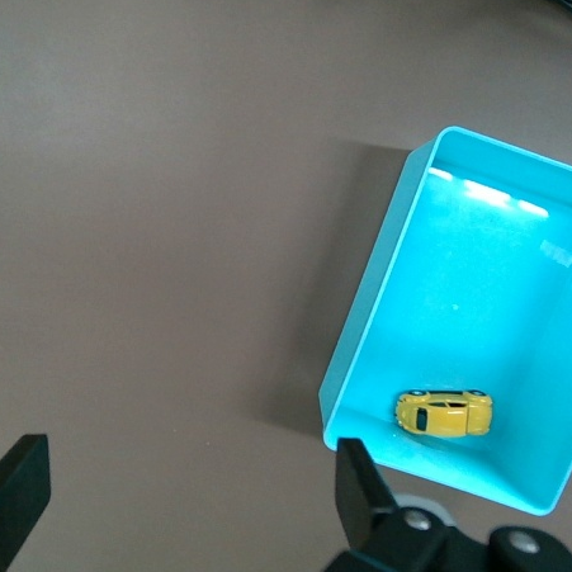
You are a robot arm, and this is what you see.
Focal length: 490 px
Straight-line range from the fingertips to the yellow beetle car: 0.436 m.
